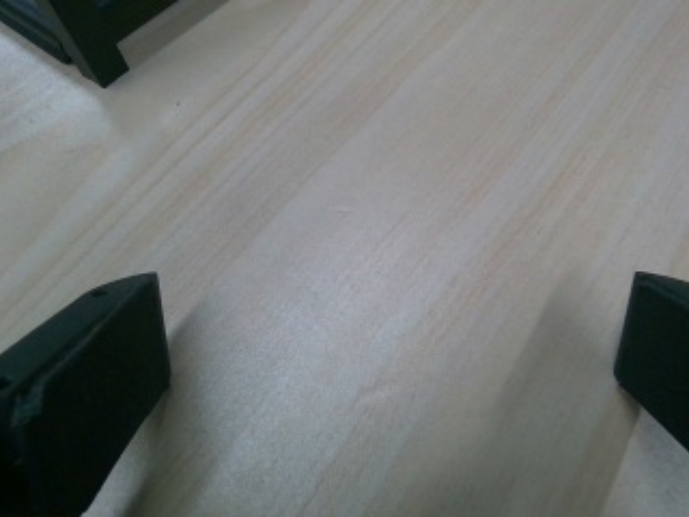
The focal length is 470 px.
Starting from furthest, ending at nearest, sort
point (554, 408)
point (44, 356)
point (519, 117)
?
point (519, 117), point (554, 408), point (44, 356)

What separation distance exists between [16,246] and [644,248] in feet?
0.70

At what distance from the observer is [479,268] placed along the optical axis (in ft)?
0.49

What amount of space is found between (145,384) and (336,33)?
0.18 meters

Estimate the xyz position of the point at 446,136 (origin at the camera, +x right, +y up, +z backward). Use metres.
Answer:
(0.039, 0.046, -0.178)

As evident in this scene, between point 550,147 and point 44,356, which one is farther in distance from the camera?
point 550,147

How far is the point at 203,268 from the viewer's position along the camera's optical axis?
155mm

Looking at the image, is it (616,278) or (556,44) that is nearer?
(616,278)

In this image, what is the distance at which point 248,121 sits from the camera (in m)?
0.19

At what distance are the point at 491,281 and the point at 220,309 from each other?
86 millimetres

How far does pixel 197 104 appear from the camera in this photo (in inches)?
7.59

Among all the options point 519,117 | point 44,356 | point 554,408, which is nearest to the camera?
point 44,356

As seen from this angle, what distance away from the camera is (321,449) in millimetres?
124

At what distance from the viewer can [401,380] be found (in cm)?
13.3

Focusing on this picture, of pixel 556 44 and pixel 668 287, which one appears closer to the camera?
pixel 668 287

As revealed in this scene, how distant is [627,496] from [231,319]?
118 millimetres

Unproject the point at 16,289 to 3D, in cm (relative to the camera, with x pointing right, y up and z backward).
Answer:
(-11.0, -1.0, -15.5)

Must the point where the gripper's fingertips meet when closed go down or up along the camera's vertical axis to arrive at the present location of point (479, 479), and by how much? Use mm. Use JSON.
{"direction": "down", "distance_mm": 50}

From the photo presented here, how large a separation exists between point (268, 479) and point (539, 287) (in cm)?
9.8

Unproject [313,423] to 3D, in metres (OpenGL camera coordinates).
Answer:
(-0.009, -0.046, -0.129)

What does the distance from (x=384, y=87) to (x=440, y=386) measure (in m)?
0.12

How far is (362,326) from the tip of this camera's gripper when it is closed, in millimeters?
32

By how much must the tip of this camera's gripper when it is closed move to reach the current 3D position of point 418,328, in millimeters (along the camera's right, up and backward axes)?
(13, -13, -27)

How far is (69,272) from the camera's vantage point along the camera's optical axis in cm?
15.7

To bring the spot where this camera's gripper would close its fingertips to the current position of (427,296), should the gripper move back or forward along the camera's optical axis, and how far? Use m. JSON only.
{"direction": "forward", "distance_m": 0.033}

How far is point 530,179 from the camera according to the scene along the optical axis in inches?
6.53

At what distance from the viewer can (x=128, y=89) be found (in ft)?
0.66
